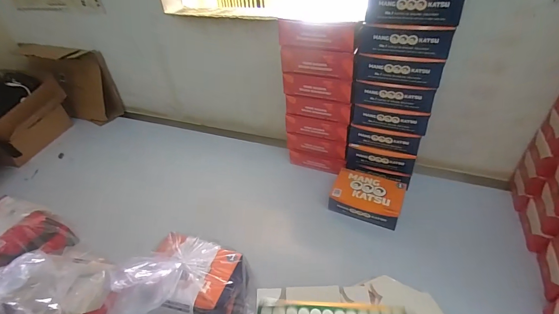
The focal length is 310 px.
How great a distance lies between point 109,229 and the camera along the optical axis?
95.6 centimetres

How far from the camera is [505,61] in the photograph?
66.9cm

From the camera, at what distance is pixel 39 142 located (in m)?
1.14

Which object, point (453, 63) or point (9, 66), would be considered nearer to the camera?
point (453, 63)

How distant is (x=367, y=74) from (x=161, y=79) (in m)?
0.77

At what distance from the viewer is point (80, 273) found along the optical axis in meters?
0.66

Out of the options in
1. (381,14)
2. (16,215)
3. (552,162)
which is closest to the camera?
(381,14)

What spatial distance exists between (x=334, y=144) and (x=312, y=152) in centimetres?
8.2

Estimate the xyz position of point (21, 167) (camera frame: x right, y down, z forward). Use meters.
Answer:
(-0.858, 0.034, 1.026)

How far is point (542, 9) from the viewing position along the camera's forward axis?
23.29 inches

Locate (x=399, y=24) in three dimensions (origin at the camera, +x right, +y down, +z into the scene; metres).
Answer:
(0.233, -0.257, 0.599)

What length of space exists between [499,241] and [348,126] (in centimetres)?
41.9

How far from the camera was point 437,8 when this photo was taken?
561mm

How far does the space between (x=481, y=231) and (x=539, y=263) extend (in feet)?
0.43

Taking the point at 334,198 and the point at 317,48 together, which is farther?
the point at 334,198

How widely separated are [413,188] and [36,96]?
1.28m

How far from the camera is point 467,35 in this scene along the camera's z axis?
67.6cm

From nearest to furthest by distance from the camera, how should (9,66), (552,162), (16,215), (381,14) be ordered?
1. (381,14)
2. (552,162)
3. (16,215)
4. (9,66)

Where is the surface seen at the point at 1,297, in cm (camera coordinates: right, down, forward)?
(-46.8, 23.7, 51.9)

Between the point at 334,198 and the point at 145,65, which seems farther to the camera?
the point at 145,65

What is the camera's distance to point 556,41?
614 mm

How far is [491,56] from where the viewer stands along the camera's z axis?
675mm

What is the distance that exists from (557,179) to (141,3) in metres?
1.17
